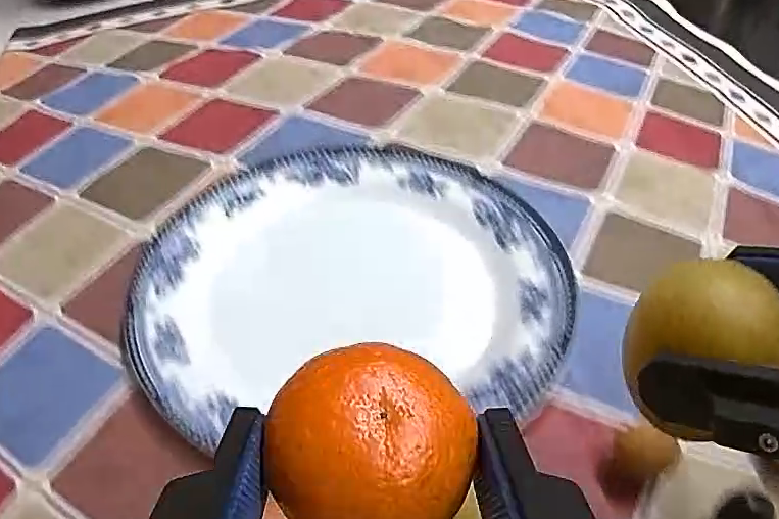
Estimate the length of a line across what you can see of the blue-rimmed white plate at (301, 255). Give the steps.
True span ≈ 21.9 cm
Edge pixels: (126, 316), (570, 265)
Span in pixels = √((570 − 126)² + (316 − 265)²) = 447 px
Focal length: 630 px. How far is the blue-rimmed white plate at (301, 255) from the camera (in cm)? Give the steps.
Distance from the camera = focal length × true span / span in pixels = 630 × 21.9 / 447 = 30.9 cm
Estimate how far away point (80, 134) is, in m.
0.438
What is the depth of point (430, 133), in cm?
42.2
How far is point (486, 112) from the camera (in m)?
0.444
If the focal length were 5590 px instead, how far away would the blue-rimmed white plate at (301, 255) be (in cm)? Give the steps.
Distance from the camera = focal length × true span / span in pixels = 5590 × 21.9 / 447 = 273.9 cm
